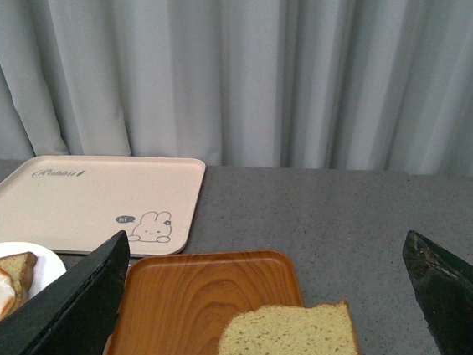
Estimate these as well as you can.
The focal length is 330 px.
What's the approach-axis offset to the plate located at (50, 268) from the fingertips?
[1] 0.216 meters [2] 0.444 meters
1
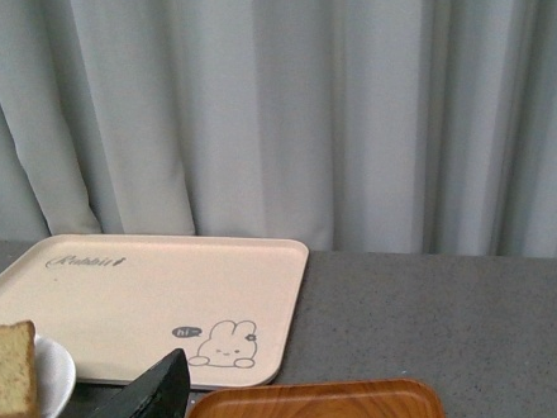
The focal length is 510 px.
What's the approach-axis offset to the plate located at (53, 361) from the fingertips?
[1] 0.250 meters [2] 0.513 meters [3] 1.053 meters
1
